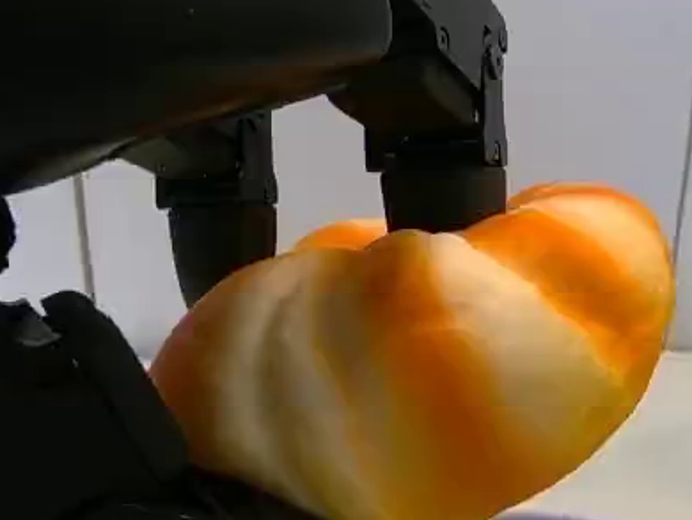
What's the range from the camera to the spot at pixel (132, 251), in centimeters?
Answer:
Looks like 49.1 cm.
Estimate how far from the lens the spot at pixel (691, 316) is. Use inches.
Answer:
Somewhere near 18.5 in.
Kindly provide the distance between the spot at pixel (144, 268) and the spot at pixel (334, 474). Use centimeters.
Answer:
Roughly 41.8 cm in a straight line.
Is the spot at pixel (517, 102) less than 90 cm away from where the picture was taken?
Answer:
Yes.
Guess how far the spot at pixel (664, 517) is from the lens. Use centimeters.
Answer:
Its depth is about 30.9 cm.
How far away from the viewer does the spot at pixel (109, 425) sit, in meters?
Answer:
The camera is 0.084 m from the spot at pixel (109, 425).
